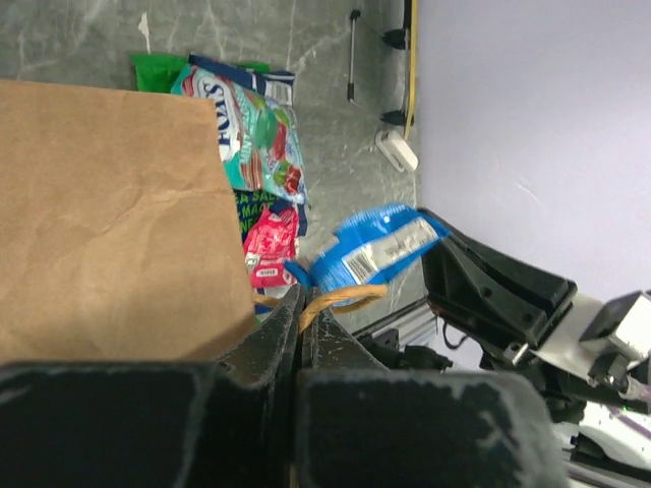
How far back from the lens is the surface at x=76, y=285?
around 118 mm
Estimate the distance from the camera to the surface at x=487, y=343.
around 315 mm
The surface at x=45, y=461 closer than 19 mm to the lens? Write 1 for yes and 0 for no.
0
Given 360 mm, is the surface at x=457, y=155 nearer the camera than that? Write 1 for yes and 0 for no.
0
